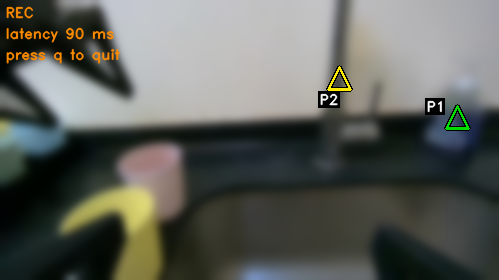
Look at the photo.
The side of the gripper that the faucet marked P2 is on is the right.
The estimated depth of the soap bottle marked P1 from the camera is 0.366 meters.
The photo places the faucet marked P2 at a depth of 0.369 meters.
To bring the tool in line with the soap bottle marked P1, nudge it right.
